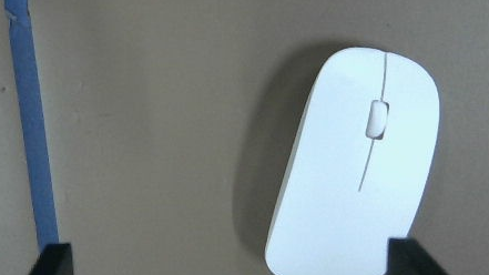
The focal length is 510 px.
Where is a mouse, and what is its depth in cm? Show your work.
Pixel: (357, 171)
Endpoints: (290, 152), (422, 191)
Size in the image = sqrt((422 - 290)^2 + (191 - 152)^2) = 138 px
Actual size: about 5.8 cm
Distance = focal length * actual size / size in the image = 510 * 5.8 / 138 = 21.4 cm
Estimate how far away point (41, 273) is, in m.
0.13
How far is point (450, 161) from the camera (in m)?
0.23
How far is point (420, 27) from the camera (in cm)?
22.2
